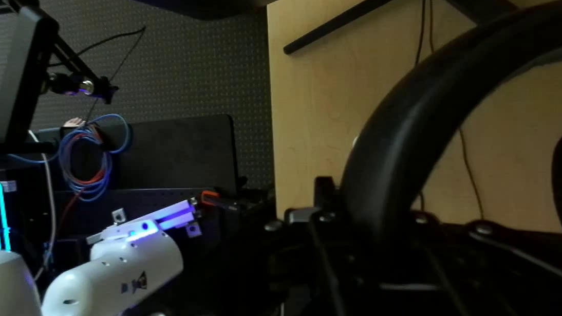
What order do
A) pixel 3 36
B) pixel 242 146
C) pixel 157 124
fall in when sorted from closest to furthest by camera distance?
pixel 157 124 < pixel 242 146 < pixel 3 36

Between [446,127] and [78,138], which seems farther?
[78,138]

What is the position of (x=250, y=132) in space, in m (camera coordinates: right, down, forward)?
(-0.122, -0.104, 1.535)

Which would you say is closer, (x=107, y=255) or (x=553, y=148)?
(x=553, y=148)

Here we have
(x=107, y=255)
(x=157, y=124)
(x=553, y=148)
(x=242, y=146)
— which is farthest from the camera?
(x=242, y=146)

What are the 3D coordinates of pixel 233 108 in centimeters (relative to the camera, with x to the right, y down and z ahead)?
(-19.6, -20.6, 155.8)

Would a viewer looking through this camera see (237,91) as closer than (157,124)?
No

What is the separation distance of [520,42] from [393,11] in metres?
0.59

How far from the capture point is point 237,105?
61.03 inches

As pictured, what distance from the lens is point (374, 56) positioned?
66.5 cm

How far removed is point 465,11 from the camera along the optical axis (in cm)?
60.4

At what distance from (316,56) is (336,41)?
4.5cm

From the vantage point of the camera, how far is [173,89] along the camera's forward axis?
164.6 centimetres

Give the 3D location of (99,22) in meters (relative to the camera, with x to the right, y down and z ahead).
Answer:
(-0.832, -0.624, 1.753)

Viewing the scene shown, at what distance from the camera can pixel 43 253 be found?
3.208 feet

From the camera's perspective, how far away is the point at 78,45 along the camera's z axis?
1.79 meters

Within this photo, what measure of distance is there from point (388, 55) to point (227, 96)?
3.279ft

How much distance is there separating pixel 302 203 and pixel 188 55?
1117mm

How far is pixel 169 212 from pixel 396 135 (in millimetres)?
772

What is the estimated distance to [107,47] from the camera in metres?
1.74

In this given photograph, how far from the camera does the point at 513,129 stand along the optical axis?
599mm

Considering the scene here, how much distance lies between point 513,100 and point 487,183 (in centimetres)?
13.8

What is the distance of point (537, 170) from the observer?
592 millimetres
